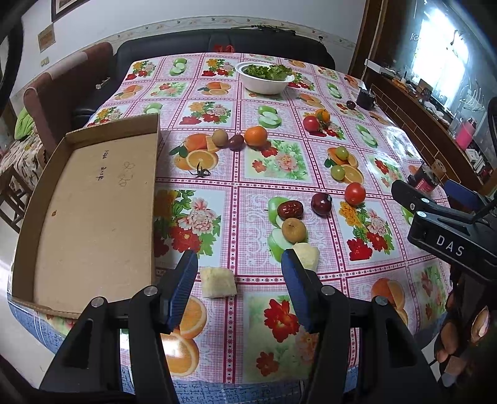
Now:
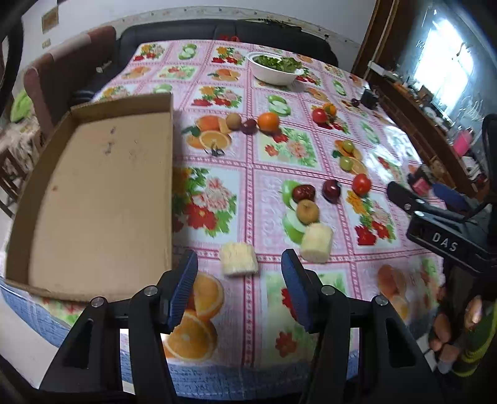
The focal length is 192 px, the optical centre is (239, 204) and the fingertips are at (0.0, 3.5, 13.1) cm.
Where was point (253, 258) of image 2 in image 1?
[231, 282]
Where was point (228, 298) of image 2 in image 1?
[210, 319]
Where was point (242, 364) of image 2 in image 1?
[224, 381]
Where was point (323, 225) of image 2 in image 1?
[310, 243]
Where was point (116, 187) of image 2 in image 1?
[107, 212]
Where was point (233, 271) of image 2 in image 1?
[212, 295]
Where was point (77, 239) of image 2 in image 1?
[73, 261]
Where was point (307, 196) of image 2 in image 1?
[293, 213]
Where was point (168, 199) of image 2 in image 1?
[151, 225]
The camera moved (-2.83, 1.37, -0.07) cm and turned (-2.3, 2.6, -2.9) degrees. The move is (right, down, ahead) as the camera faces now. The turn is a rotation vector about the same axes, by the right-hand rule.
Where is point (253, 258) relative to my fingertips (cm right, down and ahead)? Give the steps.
In image 1: (231, 282)
Lens distortion: small
With the camera's turn undone = (231, 282) rotated by (2.3, -2.6, 2.9) degrees = (219, 273)
Shift in x = 219 - 253 = -34 px
Pixels from centre = 219 - 239 = -20 px
Depth = (focal length * move right - pixels from centre * move ahead) / shift = (192 * (-2.83) - (-20) * (-0.07)) / (-34) = (-543.36 - 1.4) / (-34) = -544.76 / (-34) = 16.0 cm
Right of the camera: about 1.3 cm
Down from the camera: about 4.7 cm
Offset = (right, down, depth) - fingertips = (1.3, 4.7, 16.0) - (0.0, 3.5, 13.1) = (1.3, 1.2, 2.9) cm
Is that point where the fingertips would close? no
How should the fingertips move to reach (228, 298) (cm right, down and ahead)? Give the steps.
In image 1: (210, 319)
Lens distortion: too large to triangulate
Depth by eye: about 15.3 cm
Right of the camera: about -0.9 cm
Down from the camera: about 8.3 cm
Offset = (right, down, depth) - fingertips = (-0.9, 8.3, 15.3) - (0.0, 3.5, 13.1) = (-0.9, 4.8, 2.2) cm
Is that point where the fingertips would close? no
